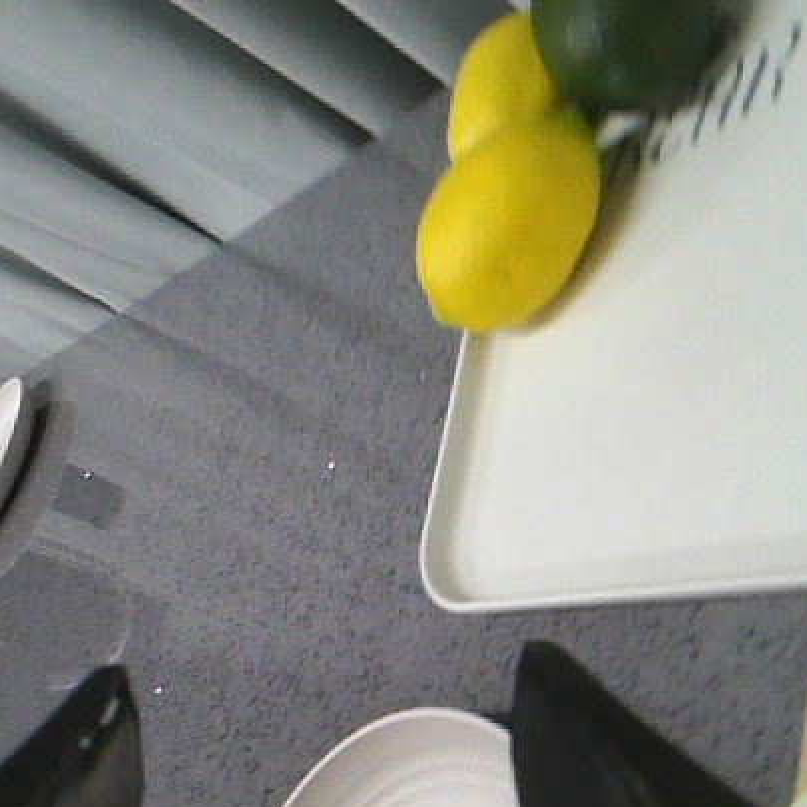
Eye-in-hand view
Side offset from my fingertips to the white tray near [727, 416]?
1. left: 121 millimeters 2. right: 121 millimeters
2.
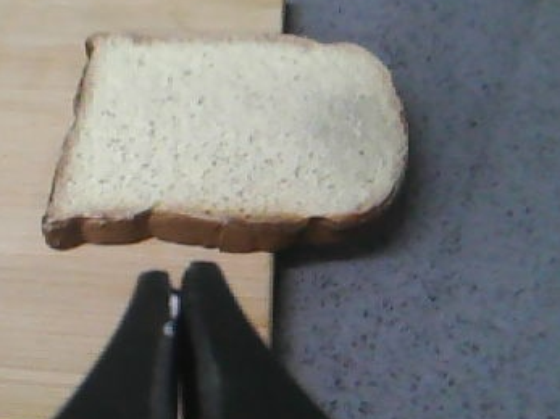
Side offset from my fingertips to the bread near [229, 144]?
Right: 18 millimeters
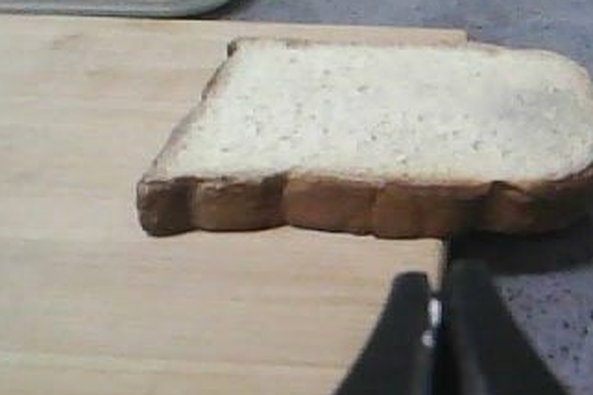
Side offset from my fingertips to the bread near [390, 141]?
Left: 17 millimeters
